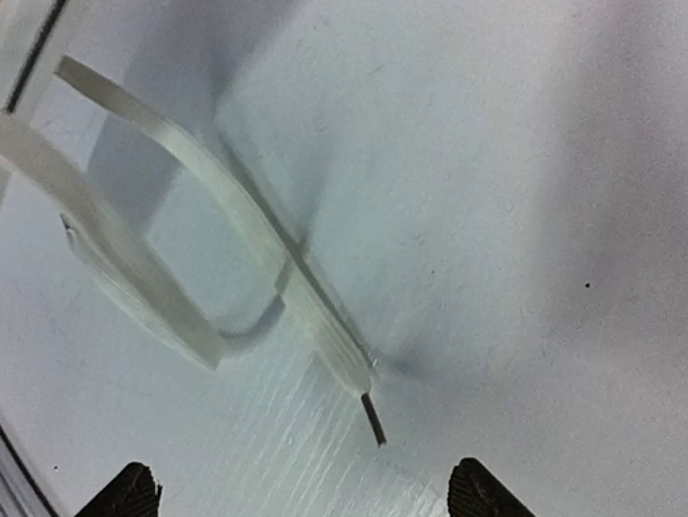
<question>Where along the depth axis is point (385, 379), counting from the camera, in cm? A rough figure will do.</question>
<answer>14 cm</answer>
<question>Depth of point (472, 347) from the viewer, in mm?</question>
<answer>132 mm</answer>
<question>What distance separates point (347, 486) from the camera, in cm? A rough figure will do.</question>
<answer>14 cm</answer>
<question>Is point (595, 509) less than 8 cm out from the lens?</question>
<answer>no</answer>
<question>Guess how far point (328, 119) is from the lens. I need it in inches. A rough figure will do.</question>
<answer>6 in</answer>
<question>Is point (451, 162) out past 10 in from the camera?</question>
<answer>no</answer>
